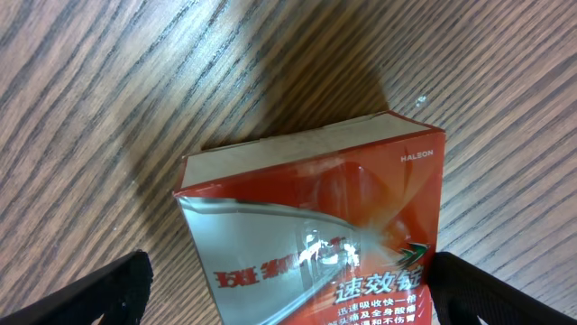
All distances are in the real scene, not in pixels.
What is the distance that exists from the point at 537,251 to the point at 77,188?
0.19 meters

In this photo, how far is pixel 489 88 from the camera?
9.8 centimetres

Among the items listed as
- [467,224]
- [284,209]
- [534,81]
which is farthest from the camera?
[467,224]

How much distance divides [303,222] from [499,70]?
0.268 ft

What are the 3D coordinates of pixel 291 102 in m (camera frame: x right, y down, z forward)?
(0.002, -0.019, 0.097)

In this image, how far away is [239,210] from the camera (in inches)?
2.95

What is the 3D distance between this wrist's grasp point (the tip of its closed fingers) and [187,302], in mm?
66

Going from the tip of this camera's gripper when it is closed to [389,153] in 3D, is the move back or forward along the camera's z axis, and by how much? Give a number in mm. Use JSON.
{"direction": "back", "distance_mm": 19}

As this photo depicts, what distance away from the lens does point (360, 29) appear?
89 millimetres

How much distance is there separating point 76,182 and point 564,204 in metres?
0.19

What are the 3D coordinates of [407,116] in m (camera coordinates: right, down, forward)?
(0.042, -0.016, 0.100)

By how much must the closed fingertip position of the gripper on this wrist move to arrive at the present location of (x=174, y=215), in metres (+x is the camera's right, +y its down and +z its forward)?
(-0.043, -0.014, 0.019)

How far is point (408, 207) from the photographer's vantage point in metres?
0.08

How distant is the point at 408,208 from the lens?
0.08 meters

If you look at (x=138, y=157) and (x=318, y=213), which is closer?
(x=318, y=213)

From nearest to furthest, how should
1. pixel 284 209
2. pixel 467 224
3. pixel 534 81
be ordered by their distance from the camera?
pixel 284 209 → pixel 534 81 → pixel 467 224

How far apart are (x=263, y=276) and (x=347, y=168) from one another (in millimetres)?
39

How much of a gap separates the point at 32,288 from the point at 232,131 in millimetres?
116

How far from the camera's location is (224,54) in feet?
0.30

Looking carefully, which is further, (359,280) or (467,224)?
(467,224)

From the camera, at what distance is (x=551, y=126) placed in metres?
0.10

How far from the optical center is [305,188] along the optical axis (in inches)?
2.98

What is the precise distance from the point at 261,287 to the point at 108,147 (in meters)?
0.07

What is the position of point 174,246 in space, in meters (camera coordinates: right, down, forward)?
(-0.046, 0.035, 0.119)

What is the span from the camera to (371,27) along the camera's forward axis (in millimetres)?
89

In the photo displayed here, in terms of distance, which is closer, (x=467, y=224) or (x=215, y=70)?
(x=215, y=70)

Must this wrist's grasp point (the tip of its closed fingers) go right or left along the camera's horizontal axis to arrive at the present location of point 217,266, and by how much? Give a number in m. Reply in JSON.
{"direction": "left", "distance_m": 0.018}
